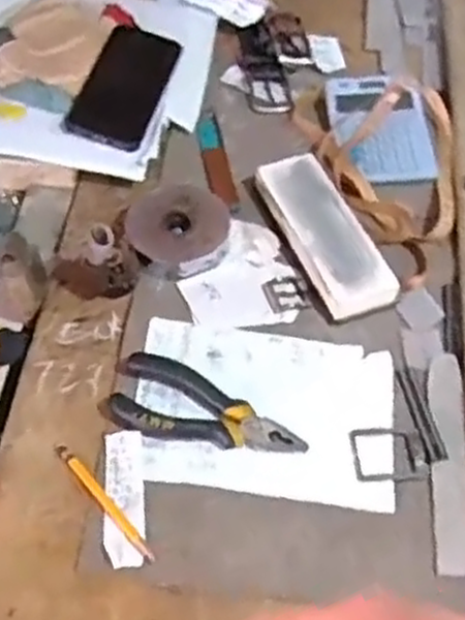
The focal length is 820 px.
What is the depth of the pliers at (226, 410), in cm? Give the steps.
Opposite edges: (120, 372), (298, 435)
True span parallel to the image plane ≈ 15.1 cm
Span in pixels = √((298 − 120)² + (435 − 372)²) = 189 px
Depth = focal length × true span ÷ span in pixels = 820 × 15.1 ÷ 189 = 65.5 cm
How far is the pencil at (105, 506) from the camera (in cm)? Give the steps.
Opposite edges: (59, 445), (153, 560)
True span parallel to the image plane ≈ 11.3 cm
Span in pixels = √((153 − 59)² + (560 − 445)²) = 149 px
Depth = focal length × true span ÷ span in pixels = 820 × 11.3 ÷ 149 = 62.2 cm
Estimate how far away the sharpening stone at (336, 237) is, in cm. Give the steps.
Opposite edges: (279, 160), (371, 311)
True span parallel to the image plane ≈ 16.5 cm
Span in pixels = √((371 − 279)² + (311 − 160)²) = 177 px
Depth = focal length × true span ÷ span in pixels = 820 × 16.5 ÷ 177 = 76.4 cm
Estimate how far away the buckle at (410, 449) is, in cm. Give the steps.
Opposite edges: (353, 463), (429, 463)
True span parallel to the image plane ≈ 6.0 cm
Span in pixels = 429 − 353 = 76 px
Depth = focal length × true span ÷ span in pixels = 820 × 6.0 ÷ 76 = 64.7 cm
